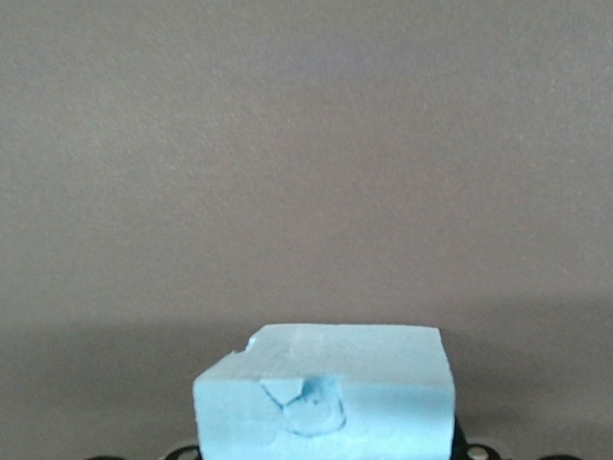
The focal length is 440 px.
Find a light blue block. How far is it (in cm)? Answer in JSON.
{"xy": [326, 418], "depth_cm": 10.3}
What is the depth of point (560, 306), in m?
0.153
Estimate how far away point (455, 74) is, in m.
0.149
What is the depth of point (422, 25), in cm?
14.8
